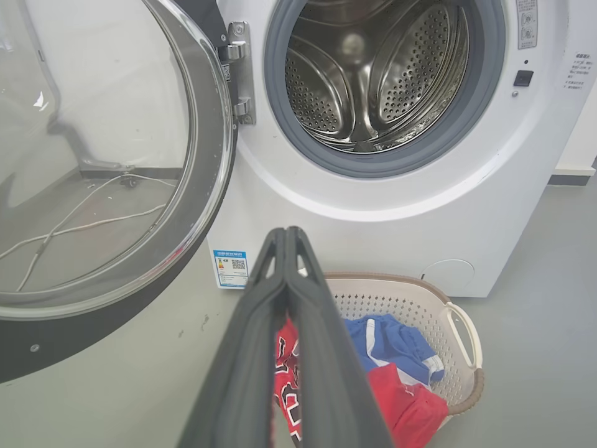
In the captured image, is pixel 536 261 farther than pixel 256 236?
Yes

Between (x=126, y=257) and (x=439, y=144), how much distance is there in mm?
477

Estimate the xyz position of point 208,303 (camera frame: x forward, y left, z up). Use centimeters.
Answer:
(70.8, 21.0, -18.4)

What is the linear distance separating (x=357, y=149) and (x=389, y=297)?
286 mm

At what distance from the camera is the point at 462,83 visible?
1.487ft

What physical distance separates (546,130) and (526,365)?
44.0 centimetres

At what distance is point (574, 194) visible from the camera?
3.490ft

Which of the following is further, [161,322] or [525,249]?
[525,249]

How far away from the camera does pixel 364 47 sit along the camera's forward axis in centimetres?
73.7

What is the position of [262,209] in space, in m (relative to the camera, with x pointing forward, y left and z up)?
(0.561, 0.067, 0.027)

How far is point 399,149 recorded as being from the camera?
51.2 centimetres

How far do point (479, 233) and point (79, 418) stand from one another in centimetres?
78.3

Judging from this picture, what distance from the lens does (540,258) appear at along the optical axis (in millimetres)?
808

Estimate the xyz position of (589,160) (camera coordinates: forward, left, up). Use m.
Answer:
(1.060, -1.075, 0.235)

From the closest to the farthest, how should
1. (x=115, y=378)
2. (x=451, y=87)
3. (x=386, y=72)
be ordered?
(x=451, y=87) < (x=115, y=378) < (x=386, y=72)

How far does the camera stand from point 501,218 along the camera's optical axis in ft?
1.78

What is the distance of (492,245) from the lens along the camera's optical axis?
1.912 feet

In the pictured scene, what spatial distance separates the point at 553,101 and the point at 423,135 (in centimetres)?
18.4

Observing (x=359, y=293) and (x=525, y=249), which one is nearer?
(x=359, y=293)

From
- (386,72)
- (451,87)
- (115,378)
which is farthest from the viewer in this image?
(386,72)

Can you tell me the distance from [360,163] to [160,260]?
0.36m

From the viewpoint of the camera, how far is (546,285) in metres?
0.73

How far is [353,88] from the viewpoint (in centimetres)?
79.1
